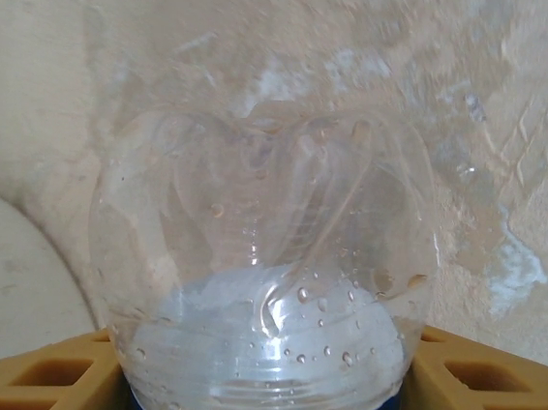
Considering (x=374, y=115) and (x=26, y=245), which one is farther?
(x=26, y=245)

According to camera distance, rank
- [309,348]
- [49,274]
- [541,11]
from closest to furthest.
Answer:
[309,348] → [541,11] → [49,274]

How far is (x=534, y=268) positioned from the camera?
0.385ft

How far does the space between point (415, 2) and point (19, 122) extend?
0.631ft

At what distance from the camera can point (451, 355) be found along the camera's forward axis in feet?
0.239

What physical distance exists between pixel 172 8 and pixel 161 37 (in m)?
0.012

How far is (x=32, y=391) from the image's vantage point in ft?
0.197

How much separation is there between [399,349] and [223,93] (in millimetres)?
114

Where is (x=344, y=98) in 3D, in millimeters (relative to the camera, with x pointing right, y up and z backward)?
(24, 37, -132)

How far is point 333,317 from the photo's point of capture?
6.6cm

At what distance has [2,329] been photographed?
0.486 ft

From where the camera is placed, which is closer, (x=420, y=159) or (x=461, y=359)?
(x=461, y=359)

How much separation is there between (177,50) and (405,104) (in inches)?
3.65

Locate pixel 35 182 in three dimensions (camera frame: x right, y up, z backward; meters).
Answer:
(-0.123, 0.012, -0.193)

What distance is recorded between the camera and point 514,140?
0.115m

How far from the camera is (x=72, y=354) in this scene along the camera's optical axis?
0.072 meters

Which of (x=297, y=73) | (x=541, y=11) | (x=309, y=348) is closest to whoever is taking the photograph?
(x=309, y=348)

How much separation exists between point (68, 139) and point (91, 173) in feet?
0.070

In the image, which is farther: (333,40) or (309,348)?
(333,40)

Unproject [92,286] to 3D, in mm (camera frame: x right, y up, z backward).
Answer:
(-90, -40, -186)

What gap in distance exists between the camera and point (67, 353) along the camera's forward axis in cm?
7.2

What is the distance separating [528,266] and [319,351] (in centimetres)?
9.0

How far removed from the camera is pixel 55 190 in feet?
0.619
